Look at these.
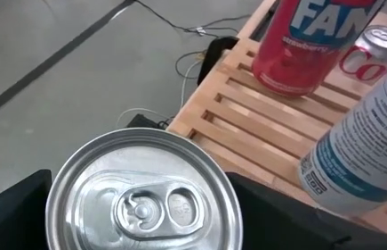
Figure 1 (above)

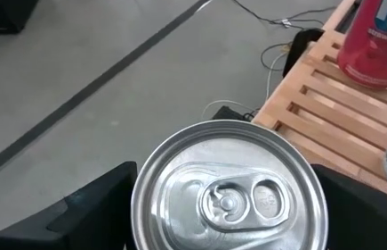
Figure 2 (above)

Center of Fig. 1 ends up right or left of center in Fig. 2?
right

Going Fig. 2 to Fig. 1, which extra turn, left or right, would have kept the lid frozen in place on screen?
left

